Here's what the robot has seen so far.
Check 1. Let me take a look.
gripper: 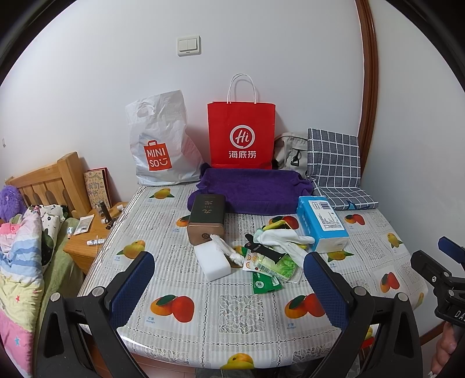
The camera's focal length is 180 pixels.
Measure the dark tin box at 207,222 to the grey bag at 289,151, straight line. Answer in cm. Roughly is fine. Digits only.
43
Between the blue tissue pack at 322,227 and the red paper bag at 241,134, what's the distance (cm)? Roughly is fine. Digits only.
39
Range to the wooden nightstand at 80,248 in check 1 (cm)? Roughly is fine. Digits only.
54
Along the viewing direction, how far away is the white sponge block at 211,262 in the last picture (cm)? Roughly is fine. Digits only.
32
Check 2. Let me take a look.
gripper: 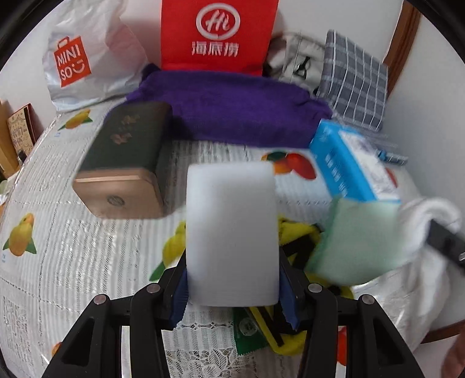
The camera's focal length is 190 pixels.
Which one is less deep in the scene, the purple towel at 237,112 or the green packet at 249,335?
green packet
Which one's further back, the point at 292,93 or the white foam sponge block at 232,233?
point at 292,93
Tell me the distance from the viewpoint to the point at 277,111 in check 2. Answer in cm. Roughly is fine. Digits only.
33
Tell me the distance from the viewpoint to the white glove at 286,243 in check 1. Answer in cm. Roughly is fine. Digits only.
33
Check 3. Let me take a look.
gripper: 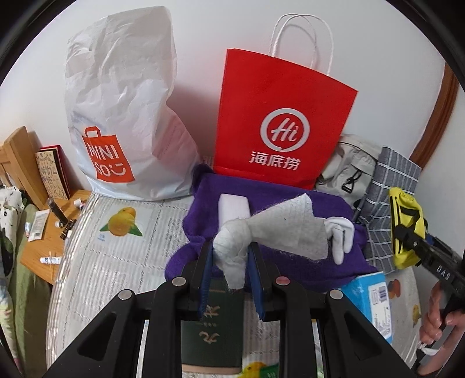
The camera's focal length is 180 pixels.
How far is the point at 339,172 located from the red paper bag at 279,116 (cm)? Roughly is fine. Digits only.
21
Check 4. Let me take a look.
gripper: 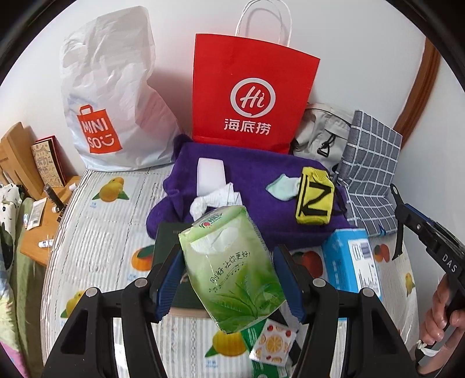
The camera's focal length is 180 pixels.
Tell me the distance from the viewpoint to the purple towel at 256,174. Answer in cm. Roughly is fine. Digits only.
38
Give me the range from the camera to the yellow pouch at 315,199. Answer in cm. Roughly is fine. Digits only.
30
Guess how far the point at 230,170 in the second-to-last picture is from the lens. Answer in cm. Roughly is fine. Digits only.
35
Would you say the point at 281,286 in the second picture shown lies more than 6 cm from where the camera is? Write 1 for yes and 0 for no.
1
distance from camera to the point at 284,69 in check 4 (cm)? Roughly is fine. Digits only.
24
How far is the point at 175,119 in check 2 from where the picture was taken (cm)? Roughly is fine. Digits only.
21
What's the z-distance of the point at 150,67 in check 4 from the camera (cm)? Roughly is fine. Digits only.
20
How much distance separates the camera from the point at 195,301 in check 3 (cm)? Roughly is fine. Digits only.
7
